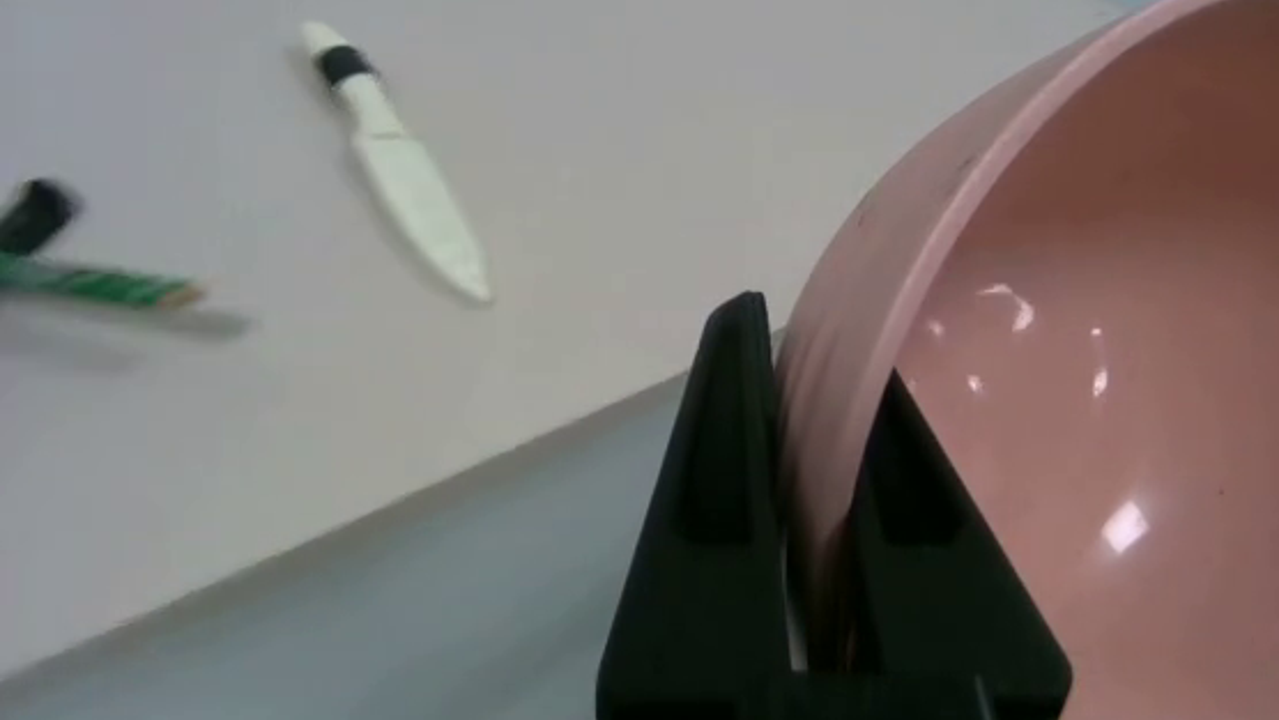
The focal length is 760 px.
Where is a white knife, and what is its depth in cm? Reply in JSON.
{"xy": [406, 180], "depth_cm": 34.0}
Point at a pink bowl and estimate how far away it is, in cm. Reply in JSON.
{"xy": [1146, 267], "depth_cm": 14.6}
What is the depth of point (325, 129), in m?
0.365
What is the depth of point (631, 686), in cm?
6.5
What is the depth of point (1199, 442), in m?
0.153
